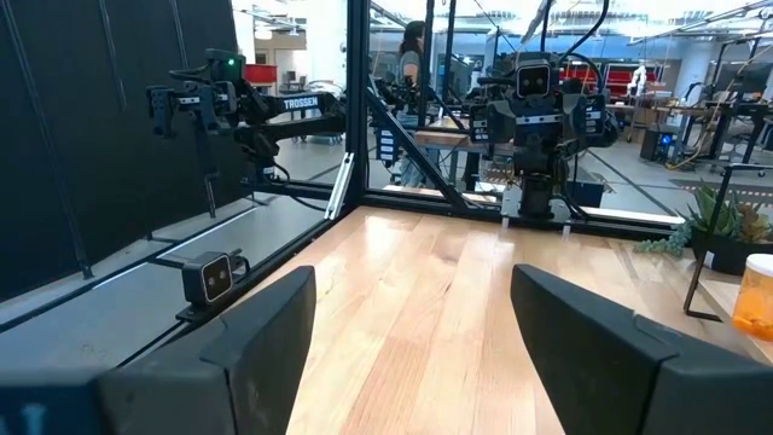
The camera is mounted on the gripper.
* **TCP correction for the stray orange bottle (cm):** 32.3 right, 15.0 down
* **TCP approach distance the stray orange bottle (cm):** 20.6
